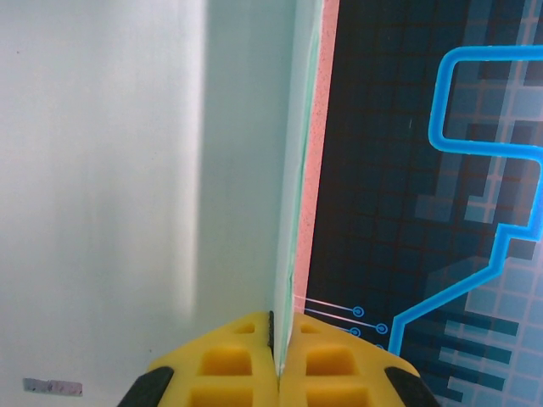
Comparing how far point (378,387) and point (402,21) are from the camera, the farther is point (402,21).
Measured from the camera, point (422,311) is 48.8 cm away.
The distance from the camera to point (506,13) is 39.8 cm.
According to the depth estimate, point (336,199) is 50.7 cm from the camera.
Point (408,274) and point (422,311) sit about 6.0 cm from each other.
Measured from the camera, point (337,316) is 53.7 cm away.
